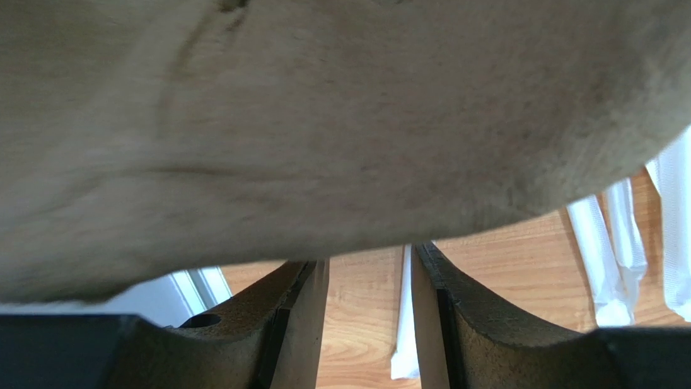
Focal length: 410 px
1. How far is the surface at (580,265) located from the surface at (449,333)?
about 11.0 cm
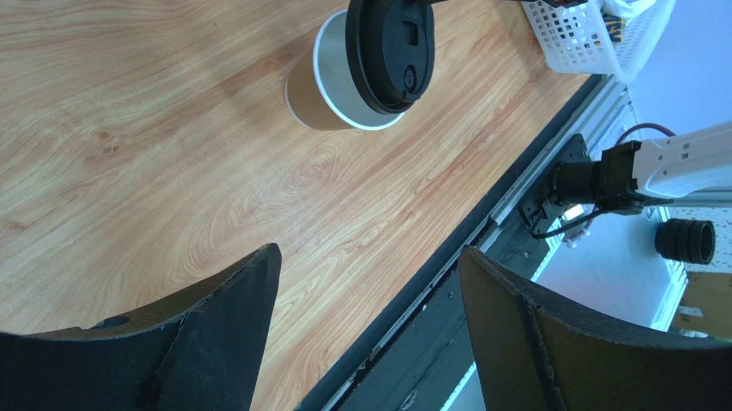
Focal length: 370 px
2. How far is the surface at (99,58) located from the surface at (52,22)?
about 3.1 cm
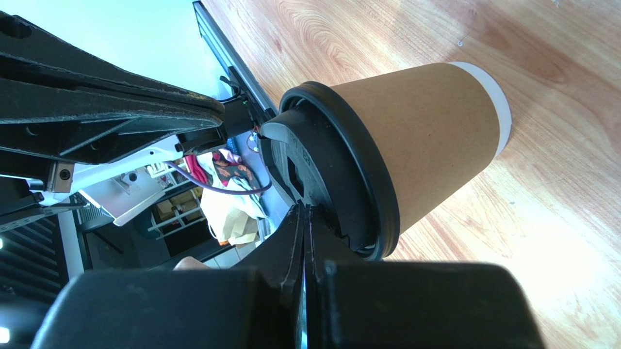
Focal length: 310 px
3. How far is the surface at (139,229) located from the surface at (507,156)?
about 528.5 cm
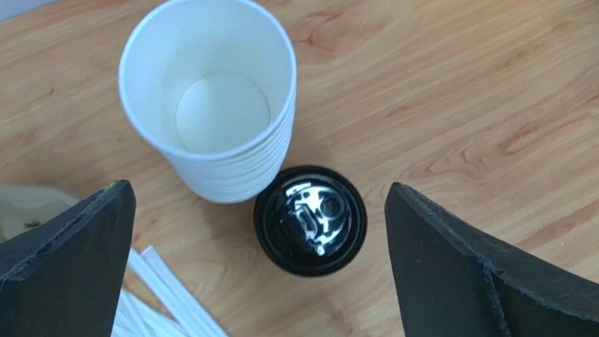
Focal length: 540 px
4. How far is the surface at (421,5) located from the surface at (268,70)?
about 33.7 cm
